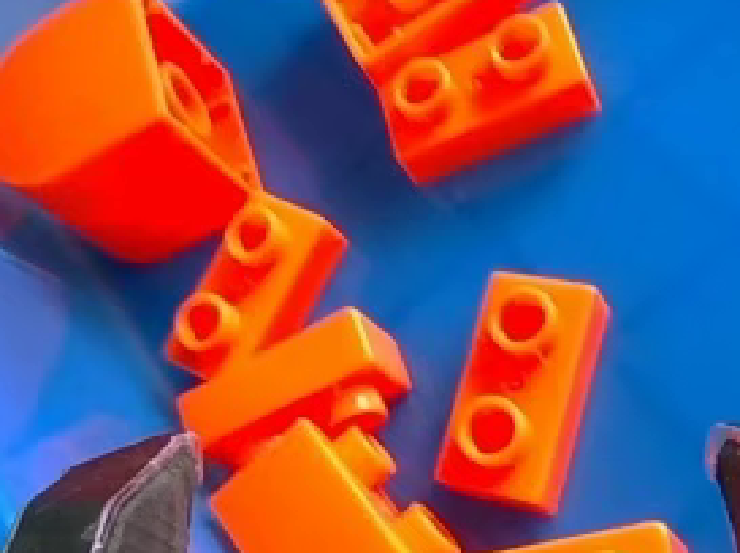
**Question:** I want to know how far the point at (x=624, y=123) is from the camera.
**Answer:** Roughly 6.6 inches.

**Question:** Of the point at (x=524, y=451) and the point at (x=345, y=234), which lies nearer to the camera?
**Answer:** The point at (x=524, y=451).

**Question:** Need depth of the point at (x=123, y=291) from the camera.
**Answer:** Roughly 7.5 inches.

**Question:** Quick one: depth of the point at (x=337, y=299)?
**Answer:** Roughly 6.9 inches.

